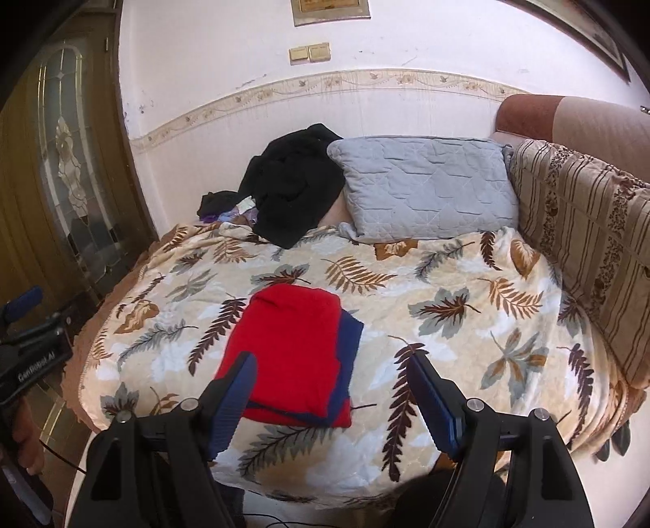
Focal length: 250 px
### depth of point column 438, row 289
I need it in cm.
50.8cm.

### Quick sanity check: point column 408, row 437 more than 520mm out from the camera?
Nope.

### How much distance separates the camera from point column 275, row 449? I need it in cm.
28.3cm.

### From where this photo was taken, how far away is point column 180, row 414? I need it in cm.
6.6cm.

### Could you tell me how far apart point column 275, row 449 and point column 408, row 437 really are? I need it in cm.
18.0cm.

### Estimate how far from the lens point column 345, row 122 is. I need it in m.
0.888m.

